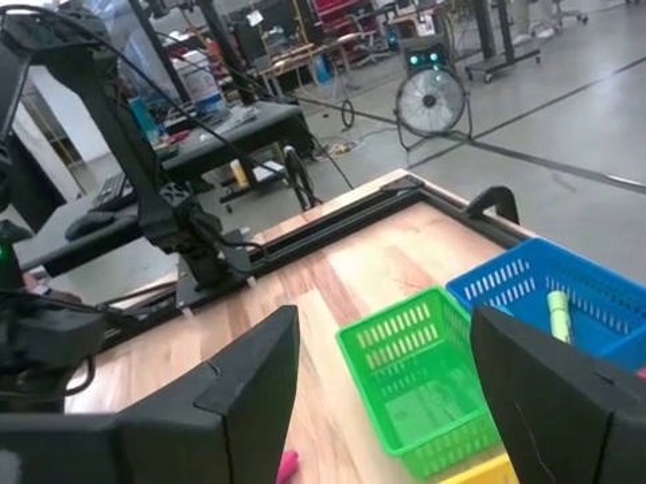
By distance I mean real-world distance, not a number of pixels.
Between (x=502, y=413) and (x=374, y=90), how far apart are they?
182.42 inches

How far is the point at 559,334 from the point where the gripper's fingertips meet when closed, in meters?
0.336

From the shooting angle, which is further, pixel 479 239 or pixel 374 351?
pixel 479 239

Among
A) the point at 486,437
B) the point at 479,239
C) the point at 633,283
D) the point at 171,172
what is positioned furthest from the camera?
the point at 171,172

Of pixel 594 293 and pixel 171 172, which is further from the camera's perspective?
pixel 171 172

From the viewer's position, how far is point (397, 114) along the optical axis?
3.354 metres

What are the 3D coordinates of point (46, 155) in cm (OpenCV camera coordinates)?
(-240.4, -75.5, 388.6)

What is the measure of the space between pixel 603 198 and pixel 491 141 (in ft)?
3.612

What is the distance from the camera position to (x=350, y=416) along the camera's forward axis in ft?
1.301

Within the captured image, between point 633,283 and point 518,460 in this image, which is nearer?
point 518,460

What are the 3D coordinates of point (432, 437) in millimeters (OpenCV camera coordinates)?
(73, 130, 284)

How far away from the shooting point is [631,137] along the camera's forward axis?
2294 mm

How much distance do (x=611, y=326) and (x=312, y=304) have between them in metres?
0.337

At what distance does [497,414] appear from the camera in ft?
0.294

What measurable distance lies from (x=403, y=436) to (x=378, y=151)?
332.9 cm

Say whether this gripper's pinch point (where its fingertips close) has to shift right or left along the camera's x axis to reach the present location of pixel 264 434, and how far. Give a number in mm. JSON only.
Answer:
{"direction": "left", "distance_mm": 26}

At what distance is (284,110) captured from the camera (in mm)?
1131

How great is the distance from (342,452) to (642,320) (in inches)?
10.40

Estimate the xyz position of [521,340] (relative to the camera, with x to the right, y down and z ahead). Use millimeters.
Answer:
(38, 19, 81)

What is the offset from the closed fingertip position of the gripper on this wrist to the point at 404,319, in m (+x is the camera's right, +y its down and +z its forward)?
(0.064, 0.057, 0.315)

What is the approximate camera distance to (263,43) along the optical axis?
4.172 metres

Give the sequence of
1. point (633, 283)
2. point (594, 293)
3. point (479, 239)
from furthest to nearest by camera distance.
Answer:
point (479, 239), point (594, 293), point (633, 283)

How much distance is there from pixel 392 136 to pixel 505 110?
921 millimetres

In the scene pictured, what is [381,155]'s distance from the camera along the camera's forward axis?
3.422 m

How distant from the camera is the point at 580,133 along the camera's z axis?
8.401 ft

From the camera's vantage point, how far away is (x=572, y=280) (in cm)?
39.5

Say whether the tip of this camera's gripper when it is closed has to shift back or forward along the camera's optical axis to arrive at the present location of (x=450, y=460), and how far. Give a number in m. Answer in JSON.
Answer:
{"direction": "forward", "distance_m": 0.201}
